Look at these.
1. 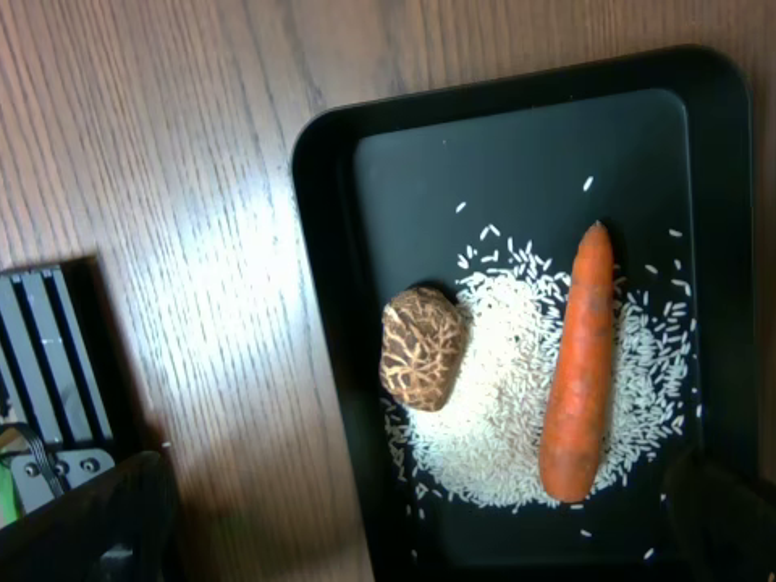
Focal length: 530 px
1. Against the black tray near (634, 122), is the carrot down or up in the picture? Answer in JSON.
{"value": "down"}
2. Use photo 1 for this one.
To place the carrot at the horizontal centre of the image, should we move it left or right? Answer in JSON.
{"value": "left"}
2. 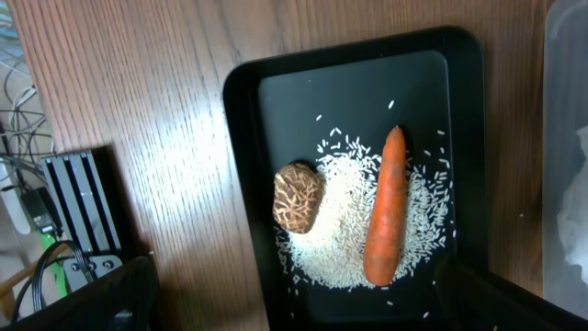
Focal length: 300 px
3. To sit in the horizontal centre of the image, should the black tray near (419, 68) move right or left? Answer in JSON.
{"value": "left"}
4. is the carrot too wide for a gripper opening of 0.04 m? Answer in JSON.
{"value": false}
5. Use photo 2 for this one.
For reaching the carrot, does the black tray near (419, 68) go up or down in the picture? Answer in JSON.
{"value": "down"}
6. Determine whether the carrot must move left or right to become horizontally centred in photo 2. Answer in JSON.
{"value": "left"}
